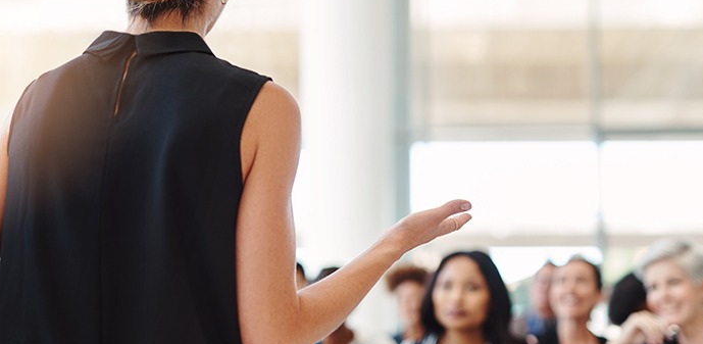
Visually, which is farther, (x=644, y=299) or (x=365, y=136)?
(x=365, y=136)

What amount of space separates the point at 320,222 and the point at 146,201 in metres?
6.43

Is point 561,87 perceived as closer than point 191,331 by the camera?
No

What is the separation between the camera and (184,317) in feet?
3.63

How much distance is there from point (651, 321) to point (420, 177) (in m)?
3.88

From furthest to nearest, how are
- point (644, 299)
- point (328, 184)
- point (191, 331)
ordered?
point (328, 184) → point (644, 299) → point (191, 331)

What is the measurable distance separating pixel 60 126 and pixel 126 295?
8.0 inches

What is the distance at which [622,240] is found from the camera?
7698 mm

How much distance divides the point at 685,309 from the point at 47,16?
6.24 metres

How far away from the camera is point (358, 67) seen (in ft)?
25.0

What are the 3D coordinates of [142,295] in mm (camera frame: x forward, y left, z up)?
(1116, 218, -128)

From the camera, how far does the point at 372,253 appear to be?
1.22 m

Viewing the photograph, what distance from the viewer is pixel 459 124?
8154 mm

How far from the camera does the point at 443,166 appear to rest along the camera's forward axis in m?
8.08

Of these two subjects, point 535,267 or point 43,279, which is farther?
point 535,267

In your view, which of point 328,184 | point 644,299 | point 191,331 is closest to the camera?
point 191,331

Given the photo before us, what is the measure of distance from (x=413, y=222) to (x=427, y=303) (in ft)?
11.0

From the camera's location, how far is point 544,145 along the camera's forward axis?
26.0ft

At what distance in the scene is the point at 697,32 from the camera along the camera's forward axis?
7.89 m

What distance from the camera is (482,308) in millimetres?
4472

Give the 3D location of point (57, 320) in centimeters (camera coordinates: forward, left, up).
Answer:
(112, 31, -15)

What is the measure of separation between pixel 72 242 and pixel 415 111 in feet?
23.5

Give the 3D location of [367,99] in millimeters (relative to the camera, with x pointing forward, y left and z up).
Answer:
(7655, -118, 522)
